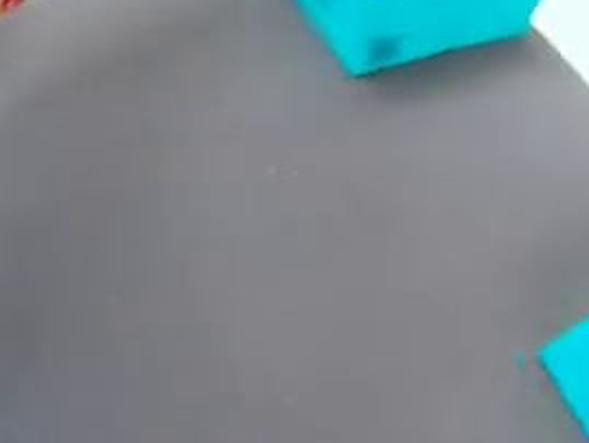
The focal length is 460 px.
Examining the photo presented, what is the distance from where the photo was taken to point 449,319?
0.434 m

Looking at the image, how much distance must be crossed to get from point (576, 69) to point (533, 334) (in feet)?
1.466

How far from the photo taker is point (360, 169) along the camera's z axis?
518 millimetres

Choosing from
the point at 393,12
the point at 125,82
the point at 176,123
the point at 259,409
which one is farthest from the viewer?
the point at 125,82

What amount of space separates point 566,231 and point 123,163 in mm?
540

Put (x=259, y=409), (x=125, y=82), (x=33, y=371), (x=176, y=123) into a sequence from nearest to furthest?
(x=259, y=409) → (x=33, y=371) → (x=176, y=123) → (x=125, y=82)

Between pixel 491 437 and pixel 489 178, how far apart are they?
0.294 m

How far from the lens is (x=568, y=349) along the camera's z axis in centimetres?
35.3

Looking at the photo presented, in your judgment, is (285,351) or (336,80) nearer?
(285,351)

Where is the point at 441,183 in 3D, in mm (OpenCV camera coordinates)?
(164, -46, 505)

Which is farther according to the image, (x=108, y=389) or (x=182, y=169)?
(x=182, y=169)

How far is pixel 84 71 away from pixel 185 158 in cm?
27.6

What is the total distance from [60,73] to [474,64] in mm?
626

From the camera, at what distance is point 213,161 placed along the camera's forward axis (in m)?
0.538

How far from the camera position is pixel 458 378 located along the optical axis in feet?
1.332

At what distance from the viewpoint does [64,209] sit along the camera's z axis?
1.736ft

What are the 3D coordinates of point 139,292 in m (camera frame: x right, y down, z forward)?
(-0.169, 0.069, 0.472)

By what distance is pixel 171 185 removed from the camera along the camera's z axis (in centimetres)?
52.8

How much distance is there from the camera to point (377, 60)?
0.570m

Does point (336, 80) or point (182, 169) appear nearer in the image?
point (182, 169)

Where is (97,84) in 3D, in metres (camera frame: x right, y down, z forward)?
(-0.299, -0.207, 0.621)

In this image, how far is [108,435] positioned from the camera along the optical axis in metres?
0.408

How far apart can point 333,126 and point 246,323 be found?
25.4cm
